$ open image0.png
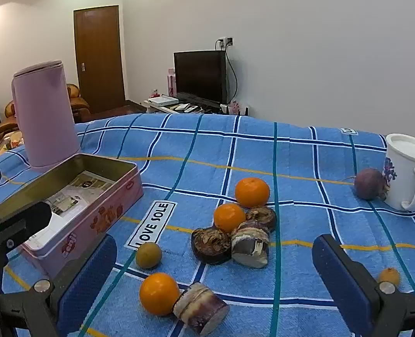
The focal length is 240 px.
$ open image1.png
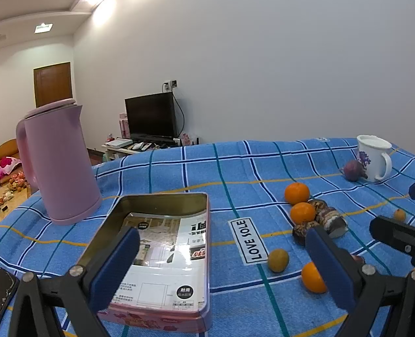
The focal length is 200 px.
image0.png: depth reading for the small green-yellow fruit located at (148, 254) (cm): 22
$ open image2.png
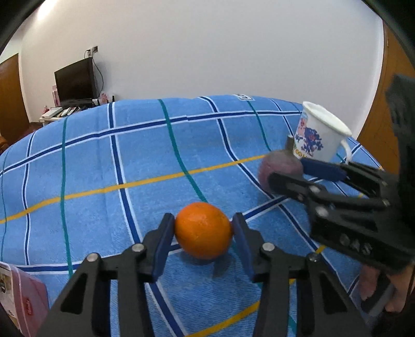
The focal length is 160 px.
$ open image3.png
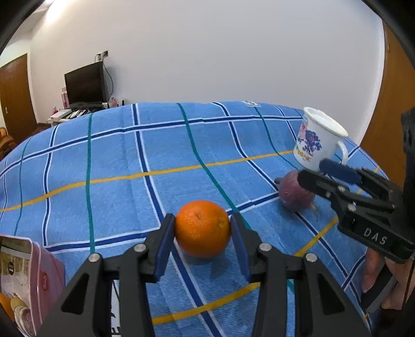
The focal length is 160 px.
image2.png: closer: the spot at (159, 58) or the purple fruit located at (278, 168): purple fruit located at (278, 168)
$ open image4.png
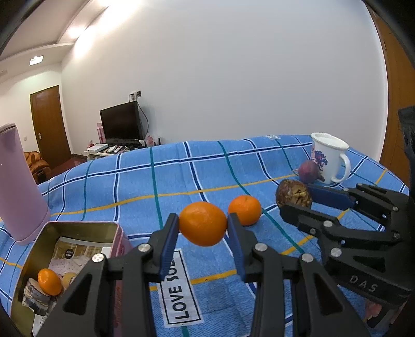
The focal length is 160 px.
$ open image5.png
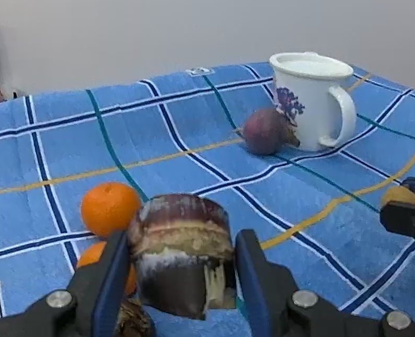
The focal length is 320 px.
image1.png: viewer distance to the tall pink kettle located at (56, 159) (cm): 28
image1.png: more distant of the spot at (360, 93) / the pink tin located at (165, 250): spot at (360, 93)
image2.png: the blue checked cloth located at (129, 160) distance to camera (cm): 17
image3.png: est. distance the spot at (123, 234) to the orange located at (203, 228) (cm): 9
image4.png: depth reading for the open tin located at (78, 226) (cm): 16
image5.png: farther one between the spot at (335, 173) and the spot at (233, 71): spot at (233, 71)
